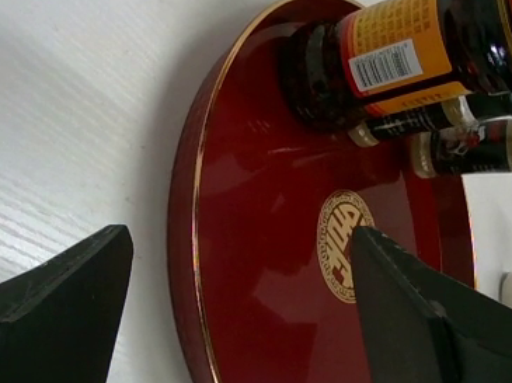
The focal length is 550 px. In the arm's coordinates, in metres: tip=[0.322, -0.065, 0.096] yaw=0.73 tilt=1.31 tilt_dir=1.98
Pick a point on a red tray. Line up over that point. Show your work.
Red tray: at (271, 194)
Going straight down, the gripper lands at: (72, 262)
Gap right in the image ≈ 0.108 m
Gap up in the image ≈ 0.046 m
Image right, in the arm's axes = (cos(yaw), sin(yaw)) = (cos(0.73), sin(0.73)) = (0.745, 0.667)
Image up, in the arm's axes = (-sin(yaw), cos(yaw)) = (-0.667, 0.745)
Move = gap right × image right + gap up × image up = 0.108 × (0.745, 0.667) + 0.046 × (-0.667, 0.745) = (0.050, 0.106) m
Goal = tip + move = (0.322, -0.065) + (0.050, 0.106) = (0.372, 0.041) m
Distance to move = √(0.050² + 0.106²) = 0.117 m
Lined up already (within 0.02 m)? 0.117 ≥ 0.02, so no
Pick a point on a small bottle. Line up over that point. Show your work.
Small bottle: at (467, 110)
Going straight down, the gripper lands at: (72, 262)
Gap right in the image ≈ 0.183 m
Gap up in the image ≈ 0.095 m
Image right, in the arm's axes = (cos(yaw), sin(yaw)) = (cos(0.73), sin(0.73)) = (0.745, 0.667)
Image up, in the arm's axes = (-sin(yaw), cos(yaw)) = (-0.667, 0.745)
Move = gap right × image right + gap up × image up = 0.183 × (0.745, 0.667) + 0.095 × (-0.667, 0.745) = (0.073, 0.193) m
Goal = tip + move = (0.322, -0.065) + (0.073, 0.193) = (0.395, 0.128) m
Distance to move = √(0.073² + 0.193²) = 0.206 m
Lined up already (within 0.02 m)? 0.206 ≥ 0.02, so no
